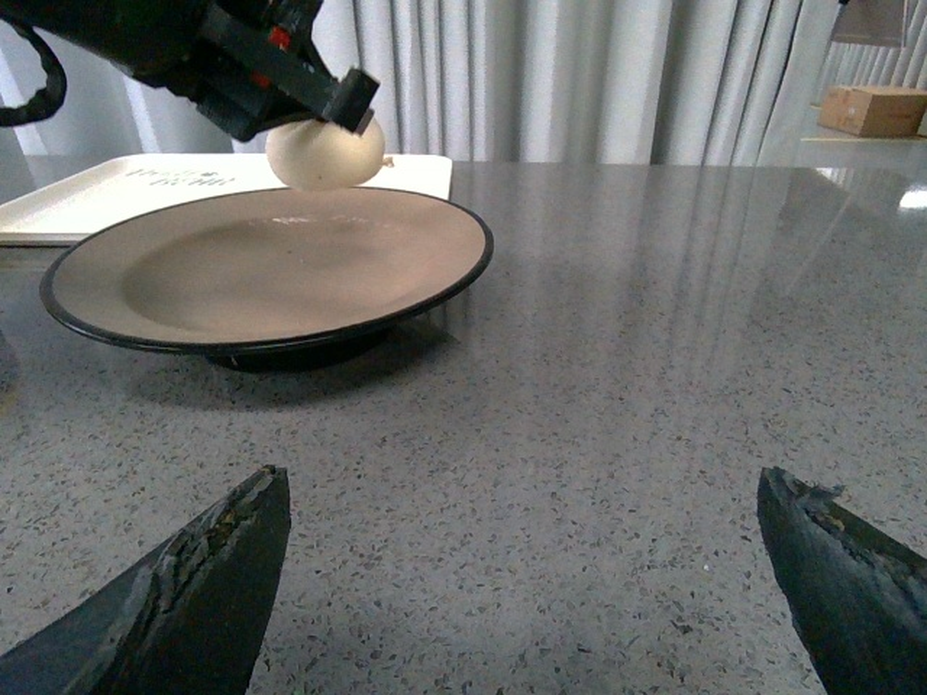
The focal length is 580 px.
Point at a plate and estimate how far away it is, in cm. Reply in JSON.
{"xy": [258, 271], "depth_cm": 35.0}
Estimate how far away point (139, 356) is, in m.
0.303
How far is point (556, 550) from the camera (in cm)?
19.3
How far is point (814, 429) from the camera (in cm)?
25.1
